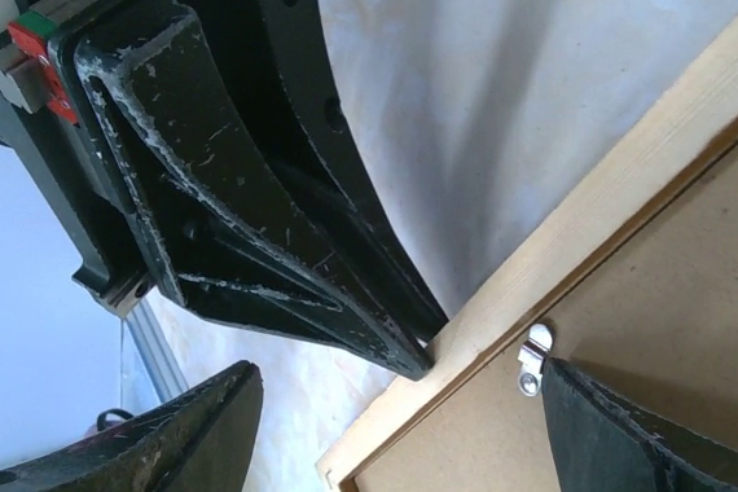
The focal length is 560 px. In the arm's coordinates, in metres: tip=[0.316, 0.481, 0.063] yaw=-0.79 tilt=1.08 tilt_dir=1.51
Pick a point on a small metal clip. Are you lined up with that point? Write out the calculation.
Small metal clip: at (540, 335)
Where the gripper would land, going straight down: (482, 353)
Error right in the image ≈ 0.021 m
Error up in the image ≈ 0.009 m
Image right, in the arm's axes = (cos(yaw), sin(yaw)) = (cos(-0.79), sin(-0.79)) = (0.704, -0.710)
Image up, in the arm's axes = (-sin(yaw), cos(yaw)) = (0.710, 0.704)
Move = error right × image right + error up × image up = 0.021 × (0.704, -0.710) + 0.009 × (0.710, 0.704) = (0.021, -0.009) m
Target = tip + move = (0.316, 0.481) + (0.021, -0.009) = (0.337, 0.472) m
Length of the move = √(0.021² + (-0.009)²) = 0.023 m
Lined up (within 0.02 m)? 0.023 ≥ 0.02, so no
